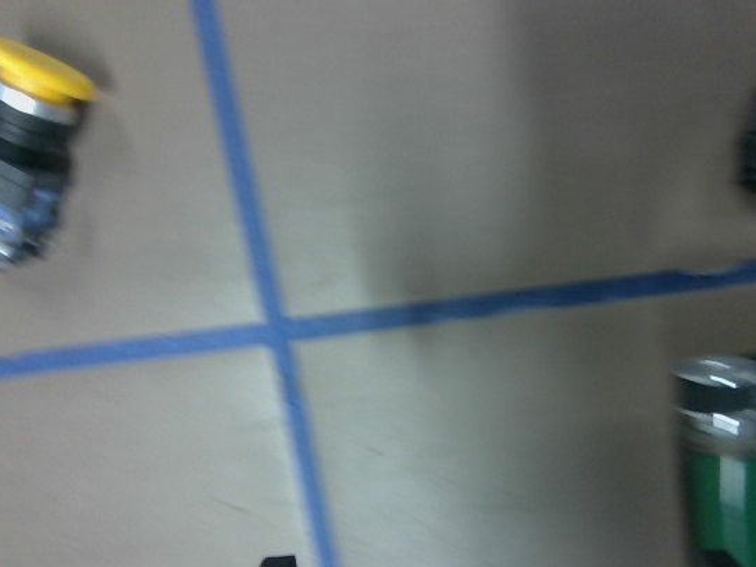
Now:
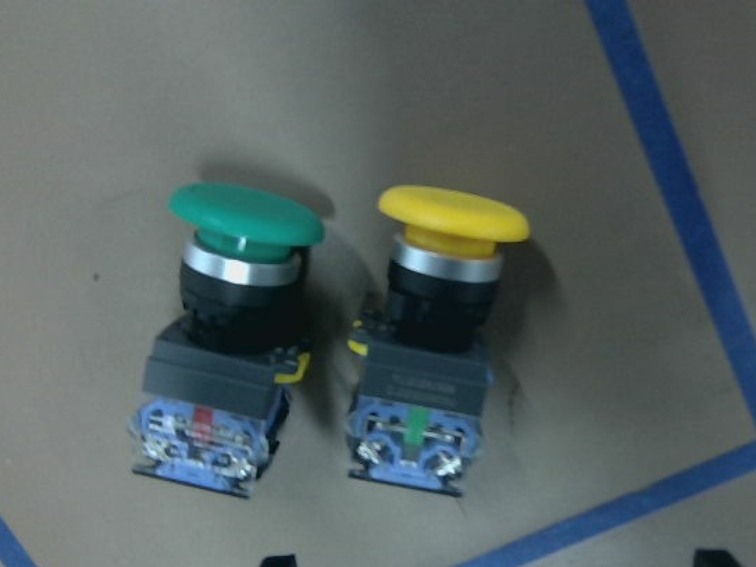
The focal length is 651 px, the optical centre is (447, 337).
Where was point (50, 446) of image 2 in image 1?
out of view
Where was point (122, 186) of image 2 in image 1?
out of view
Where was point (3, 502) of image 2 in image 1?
out of view
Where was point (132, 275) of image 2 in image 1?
out of view
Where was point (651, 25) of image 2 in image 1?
out of view
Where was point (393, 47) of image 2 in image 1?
out of view
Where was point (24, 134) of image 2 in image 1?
out of view
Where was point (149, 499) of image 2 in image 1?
out of view
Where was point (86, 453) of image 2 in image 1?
out of view
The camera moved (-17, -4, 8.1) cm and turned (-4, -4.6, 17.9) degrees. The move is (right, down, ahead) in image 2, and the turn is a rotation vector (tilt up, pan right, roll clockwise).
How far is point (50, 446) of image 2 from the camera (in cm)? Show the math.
Match in image 1: out of view, so can't triangulate
Depth ≈ 23.0 cm
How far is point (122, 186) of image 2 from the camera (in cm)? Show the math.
Match in image 1: out of view, so can't triangulate
Depth ≈ 20.4 cm
